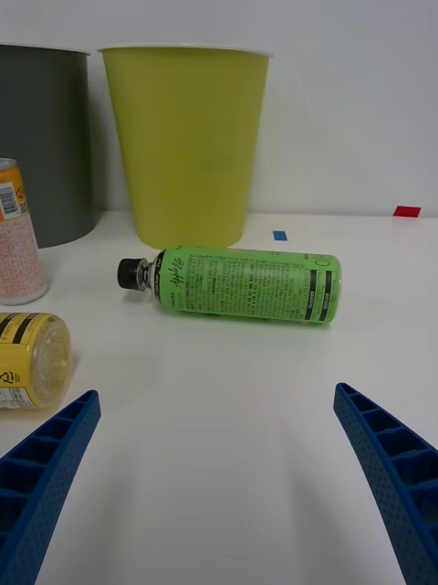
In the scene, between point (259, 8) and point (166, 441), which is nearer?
point (166, 441)

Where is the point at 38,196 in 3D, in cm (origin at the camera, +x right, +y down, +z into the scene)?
(-22.5, -12.1, 44.7)

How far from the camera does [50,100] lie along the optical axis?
40.4 cm

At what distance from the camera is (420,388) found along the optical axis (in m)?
0.275

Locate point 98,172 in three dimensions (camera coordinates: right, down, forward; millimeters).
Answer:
(-197, -199, 587)

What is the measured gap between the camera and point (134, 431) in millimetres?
236

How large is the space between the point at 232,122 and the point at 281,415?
31.3cm

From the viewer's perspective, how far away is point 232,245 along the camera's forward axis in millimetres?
507

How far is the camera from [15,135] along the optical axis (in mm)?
400

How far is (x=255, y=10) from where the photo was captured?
469mm

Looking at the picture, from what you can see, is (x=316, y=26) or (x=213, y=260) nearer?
(x=213, y=260)

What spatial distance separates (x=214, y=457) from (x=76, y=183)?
1.330ft

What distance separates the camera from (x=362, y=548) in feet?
0.588

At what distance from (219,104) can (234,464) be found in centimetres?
34.5

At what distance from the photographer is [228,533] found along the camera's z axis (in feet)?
0.604

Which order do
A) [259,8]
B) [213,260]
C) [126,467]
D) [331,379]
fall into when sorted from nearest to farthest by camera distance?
[126,467] < [331,379] < [213,260] < [259,8]

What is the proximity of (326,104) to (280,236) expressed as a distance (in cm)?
21.0

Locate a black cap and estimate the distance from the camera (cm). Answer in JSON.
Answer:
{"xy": [130, 274], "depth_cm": 34.3}
